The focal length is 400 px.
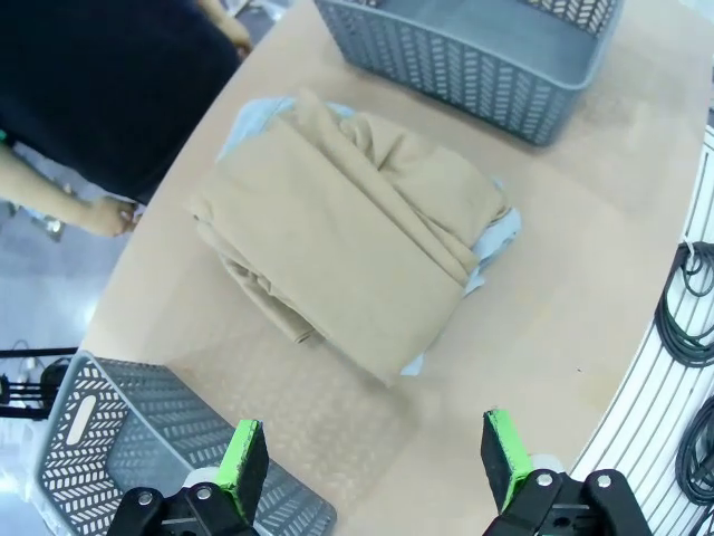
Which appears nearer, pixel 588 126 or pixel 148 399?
pixel 148 399

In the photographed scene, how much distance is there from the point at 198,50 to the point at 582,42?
1.848ft

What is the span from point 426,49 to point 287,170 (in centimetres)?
17.7

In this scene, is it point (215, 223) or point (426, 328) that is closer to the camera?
point (426, 328)

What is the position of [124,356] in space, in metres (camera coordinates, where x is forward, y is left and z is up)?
(0.463, 0.304, -0.112)

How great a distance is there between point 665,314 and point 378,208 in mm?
437

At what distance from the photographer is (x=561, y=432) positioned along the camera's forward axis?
0.34 meters

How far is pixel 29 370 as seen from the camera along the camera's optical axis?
62.61 inches

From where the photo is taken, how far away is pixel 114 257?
154.4 cm

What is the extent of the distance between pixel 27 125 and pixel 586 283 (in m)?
0.71

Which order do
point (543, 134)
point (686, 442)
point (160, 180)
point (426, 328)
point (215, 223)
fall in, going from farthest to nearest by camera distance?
point (160, 180)
point (686, 442)
point (543, 134)
point (215, 223)
point (426, 328)

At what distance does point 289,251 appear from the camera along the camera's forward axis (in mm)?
314

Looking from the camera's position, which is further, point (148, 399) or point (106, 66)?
point (106, 66)

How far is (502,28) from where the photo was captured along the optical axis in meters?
0.42

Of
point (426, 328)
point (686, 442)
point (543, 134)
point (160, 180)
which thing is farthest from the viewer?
point (160, 180)

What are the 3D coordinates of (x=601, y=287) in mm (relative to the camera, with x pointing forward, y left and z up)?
(354, -245, -16)

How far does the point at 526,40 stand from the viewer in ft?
1.35

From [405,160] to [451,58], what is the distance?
4.59 inches

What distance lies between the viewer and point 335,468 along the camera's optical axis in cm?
38.2

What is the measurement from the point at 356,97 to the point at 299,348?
0.29 metres

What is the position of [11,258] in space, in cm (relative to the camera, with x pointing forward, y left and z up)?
(177.5, 204.7, 7.6)

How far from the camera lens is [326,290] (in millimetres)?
308

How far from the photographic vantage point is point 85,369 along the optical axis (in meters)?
0.34
